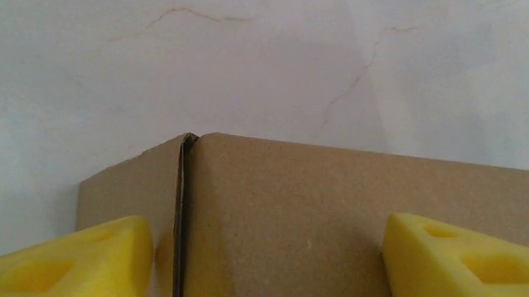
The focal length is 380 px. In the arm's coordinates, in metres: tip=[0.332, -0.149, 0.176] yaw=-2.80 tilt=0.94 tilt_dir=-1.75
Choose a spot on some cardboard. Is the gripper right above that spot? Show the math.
Cardboard: at (274, 228)
Where the gripper would land: (267, 234)
Offset right in the picture ≈ -0.005 m
Offset up in the picture ≈ 0.002 m
Picture right, in the arm's axes = (cos(yaw), sin(yaw)) = (cos(-2.80), sin(-2.80)) = (-0.942, -0.335)
Picture up, in the arm's axes = (-sin(yaw), cos(yaw)) = (0.335, -0.942)
Move = offset right × picture right + offset up × picture up = -0.005 × (-0.942, -0.335) + 0.002 × (0.335, -0.942) = (0.005, 0.000) m
Target = tip + move = (0.332, -0.149) + (0.005, 0.000) = (0.337, -0.149) m
Length of the move = √(0.005² + 0.000²) = 0.005 m
Lined up (within 0.02 m)? 0.005 < 0.02, so yes
